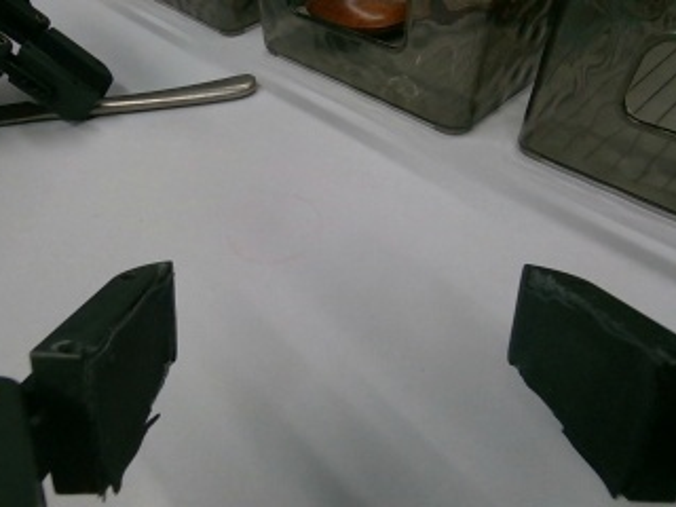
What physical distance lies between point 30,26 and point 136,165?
10.1cm

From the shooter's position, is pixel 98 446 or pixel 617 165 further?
pixel 617 165

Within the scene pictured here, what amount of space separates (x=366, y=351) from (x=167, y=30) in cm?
29.1

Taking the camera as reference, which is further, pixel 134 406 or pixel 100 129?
pixel 100 129

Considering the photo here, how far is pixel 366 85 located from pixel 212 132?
8.4 cm

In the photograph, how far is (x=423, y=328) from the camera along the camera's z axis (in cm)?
15.5

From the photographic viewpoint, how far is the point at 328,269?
0.566 ft

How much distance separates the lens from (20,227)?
0.195m

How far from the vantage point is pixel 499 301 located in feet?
0.527

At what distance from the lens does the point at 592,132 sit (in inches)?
7.26

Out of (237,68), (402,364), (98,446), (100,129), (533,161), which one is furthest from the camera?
(237,68)

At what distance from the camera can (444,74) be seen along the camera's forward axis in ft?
0.672

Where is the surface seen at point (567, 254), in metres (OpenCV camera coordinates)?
(0.082, 0.000, 0.173)

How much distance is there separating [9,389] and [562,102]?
0.654ft

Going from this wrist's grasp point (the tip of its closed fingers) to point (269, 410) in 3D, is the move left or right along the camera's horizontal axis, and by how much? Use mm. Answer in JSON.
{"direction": "left", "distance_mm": 20}

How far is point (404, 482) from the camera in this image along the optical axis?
0.406 ft

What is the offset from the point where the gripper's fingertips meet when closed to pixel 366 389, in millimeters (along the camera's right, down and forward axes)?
(10, 35, 29)

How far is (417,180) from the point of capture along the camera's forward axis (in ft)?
0.664

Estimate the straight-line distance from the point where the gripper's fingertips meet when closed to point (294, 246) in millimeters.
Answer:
70

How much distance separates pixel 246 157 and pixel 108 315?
0.525 ft

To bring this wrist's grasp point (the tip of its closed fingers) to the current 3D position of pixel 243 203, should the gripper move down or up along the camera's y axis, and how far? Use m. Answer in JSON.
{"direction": "up", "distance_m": 0.028}

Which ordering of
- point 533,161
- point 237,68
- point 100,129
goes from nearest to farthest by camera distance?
point 533,161 < point 100,129 < point 237,68

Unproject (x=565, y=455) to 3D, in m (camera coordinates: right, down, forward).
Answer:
(0.060, 0.054, 0.128)

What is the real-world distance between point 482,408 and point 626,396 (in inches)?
2.72

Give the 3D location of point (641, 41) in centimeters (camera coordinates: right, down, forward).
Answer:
(9.8, -6.9, 15.8)

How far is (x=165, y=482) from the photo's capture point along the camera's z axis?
12.4cm
